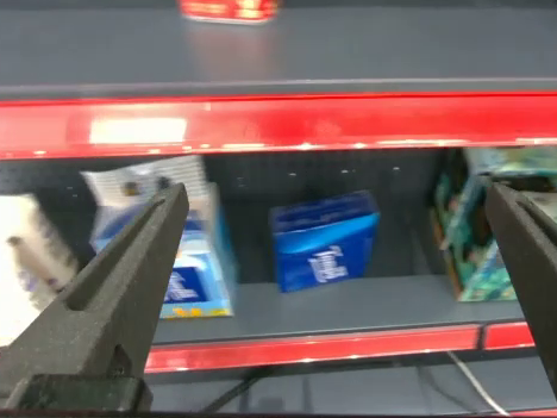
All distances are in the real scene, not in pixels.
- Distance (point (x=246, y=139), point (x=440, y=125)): 5 in
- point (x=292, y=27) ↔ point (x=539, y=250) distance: 12 in
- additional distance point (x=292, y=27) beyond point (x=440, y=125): 2 in
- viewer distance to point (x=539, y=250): 4 in
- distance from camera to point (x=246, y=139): 11 in
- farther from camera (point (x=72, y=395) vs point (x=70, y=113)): point (x=70, y=113)
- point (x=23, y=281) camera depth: 20 in
